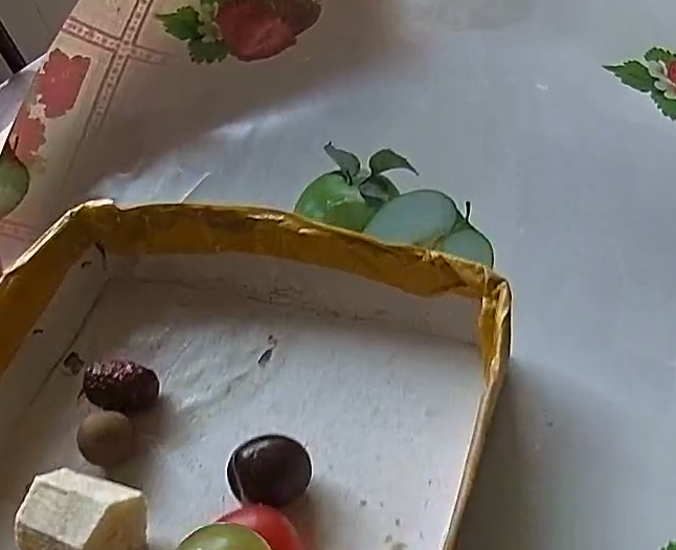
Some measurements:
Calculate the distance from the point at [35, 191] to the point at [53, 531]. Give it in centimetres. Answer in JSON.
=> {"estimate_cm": 22.2}
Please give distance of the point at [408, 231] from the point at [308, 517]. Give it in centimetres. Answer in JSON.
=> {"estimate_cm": 12.7}
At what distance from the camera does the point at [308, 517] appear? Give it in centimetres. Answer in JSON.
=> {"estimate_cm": 19.9}
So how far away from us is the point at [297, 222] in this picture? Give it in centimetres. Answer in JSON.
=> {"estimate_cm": 24.0}
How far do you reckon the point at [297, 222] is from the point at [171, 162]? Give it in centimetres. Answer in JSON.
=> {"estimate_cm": 11.7}
